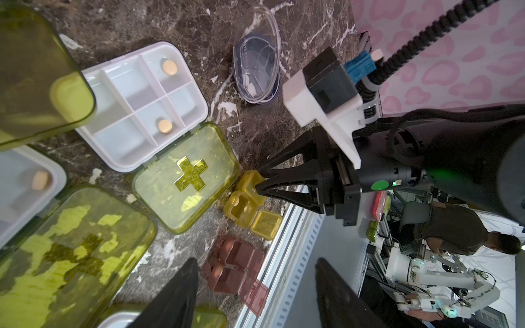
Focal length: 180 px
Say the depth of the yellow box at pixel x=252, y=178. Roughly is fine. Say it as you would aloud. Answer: Twenty-two centimetres.
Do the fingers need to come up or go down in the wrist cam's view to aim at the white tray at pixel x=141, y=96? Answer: Up.
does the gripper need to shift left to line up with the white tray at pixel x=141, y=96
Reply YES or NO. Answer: YES.
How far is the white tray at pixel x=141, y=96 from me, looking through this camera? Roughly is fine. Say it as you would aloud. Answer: Fourteen centimetres.
